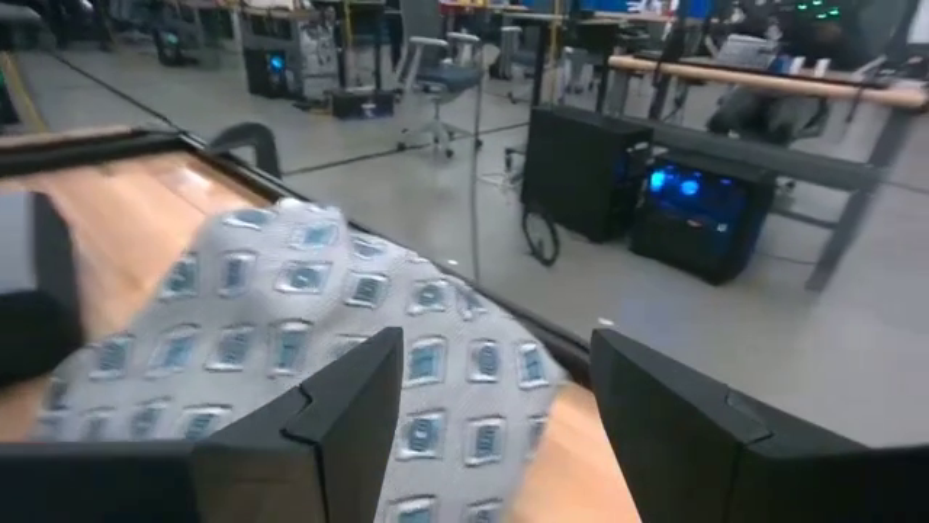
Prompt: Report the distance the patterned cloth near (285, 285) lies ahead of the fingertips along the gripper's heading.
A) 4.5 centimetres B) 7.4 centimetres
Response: B) 7.4 centimetres

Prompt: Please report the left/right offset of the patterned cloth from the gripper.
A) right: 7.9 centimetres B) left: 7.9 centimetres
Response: B) left: 7.9 centimetres

